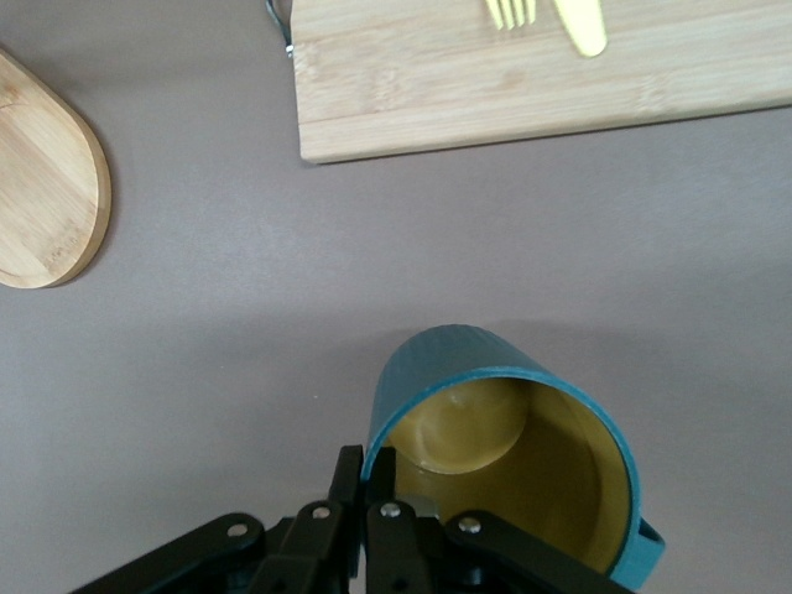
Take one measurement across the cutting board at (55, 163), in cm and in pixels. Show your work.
Physical size: about 12.5 cm
Endpoints: (55, 94), (55, 284)
Apparent size = 284 - 94 = 190 px
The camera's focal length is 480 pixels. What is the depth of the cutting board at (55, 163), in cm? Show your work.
Depth = focal length * physical size / apparent size = 480 * 12.5 / 190 = 31.6 cm
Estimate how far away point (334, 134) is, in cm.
27.1
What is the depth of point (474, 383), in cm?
22.8
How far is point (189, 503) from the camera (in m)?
0.327
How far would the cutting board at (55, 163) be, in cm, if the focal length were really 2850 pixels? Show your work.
Depth = focal length * physical size / apparent size = 2850 * 12.5 / 190 = 187.5 cm
